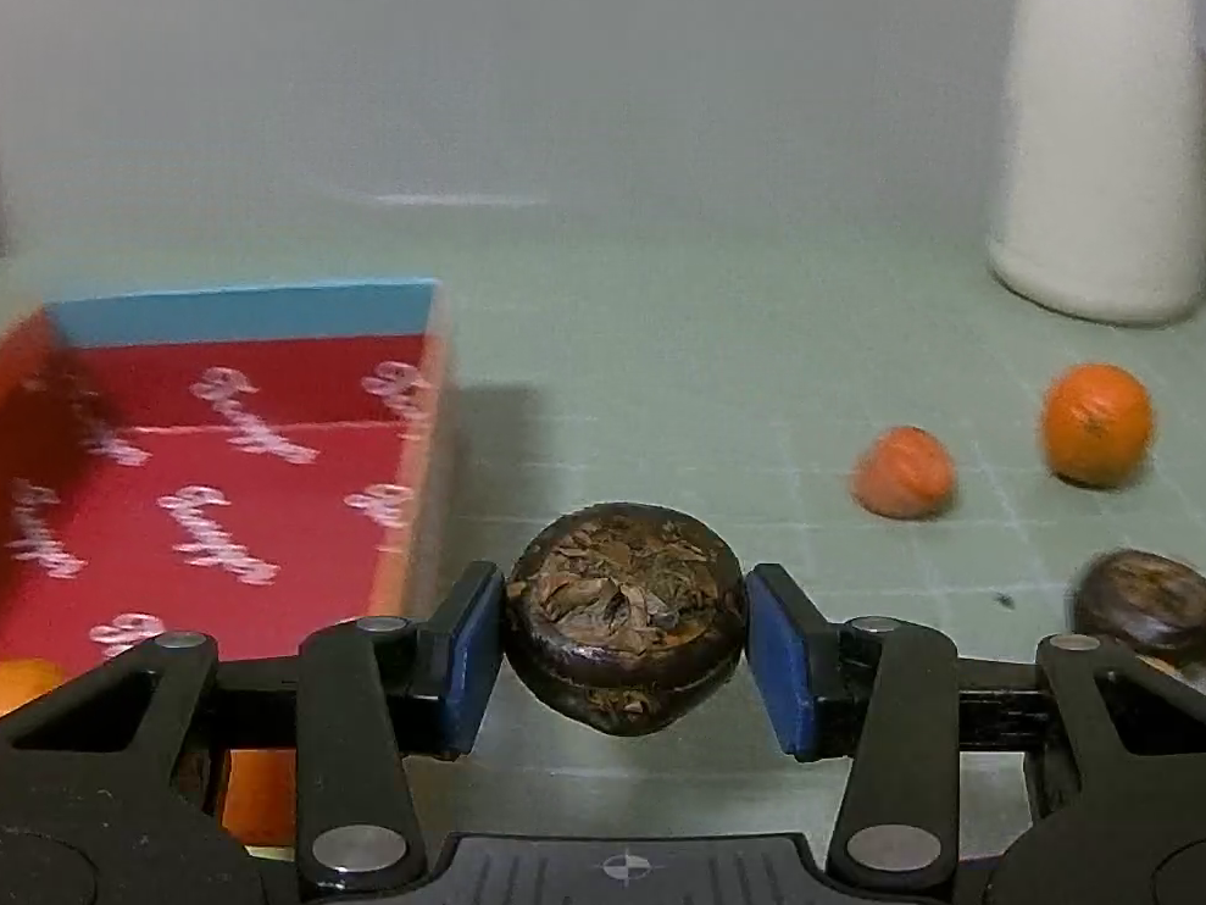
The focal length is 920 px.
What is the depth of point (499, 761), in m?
0.20
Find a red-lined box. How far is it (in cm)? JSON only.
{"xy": [201, 499], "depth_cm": 29.2}
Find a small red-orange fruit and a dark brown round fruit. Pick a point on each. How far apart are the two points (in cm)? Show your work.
Small red-orange fruit: pixel (905, 472), depth ≈ 28.4 cm
Dark brown round fruit: pixel (624, 634), depth ≈ 13.0 cm
Gap in the image plane ≈ 9.0 cm
Depth gap = 28.4 − 13.0 = 15.4 cm
Total distance = √(gap in the image plane² + depth gap²) = √(9.0² + 15.4²) = 17.8 cm
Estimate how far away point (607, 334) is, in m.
0.43
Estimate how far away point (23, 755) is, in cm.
6.3
